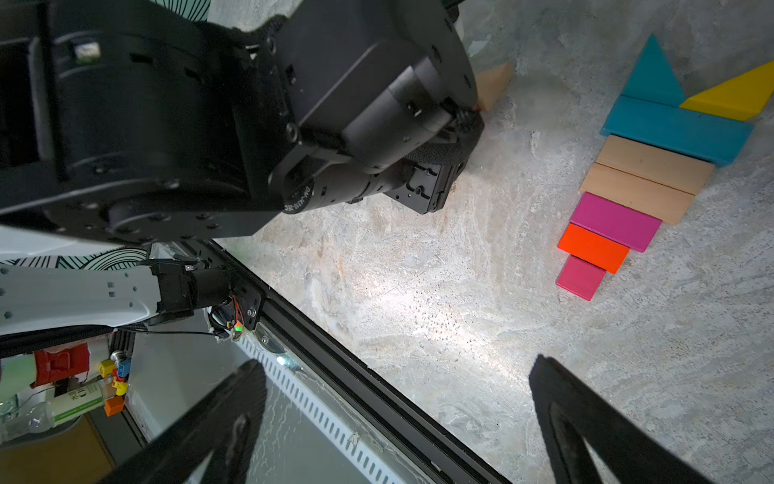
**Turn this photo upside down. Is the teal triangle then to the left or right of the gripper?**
left

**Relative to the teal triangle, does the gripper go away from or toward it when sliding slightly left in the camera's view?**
away from

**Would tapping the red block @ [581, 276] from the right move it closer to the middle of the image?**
yes

